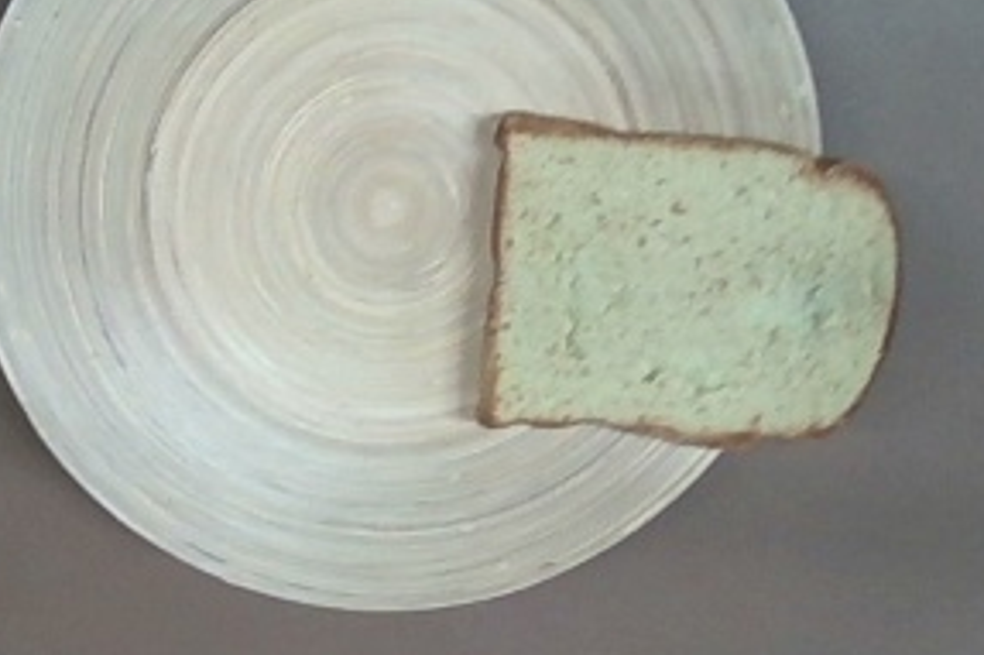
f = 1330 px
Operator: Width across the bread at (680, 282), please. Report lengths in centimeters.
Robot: 14.2cm
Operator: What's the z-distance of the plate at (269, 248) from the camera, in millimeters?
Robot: 500mm
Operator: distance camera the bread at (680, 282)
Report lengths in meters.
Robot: 0.477m
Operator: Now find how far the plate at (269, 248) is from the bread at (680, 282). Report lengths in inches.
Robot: 6.0in
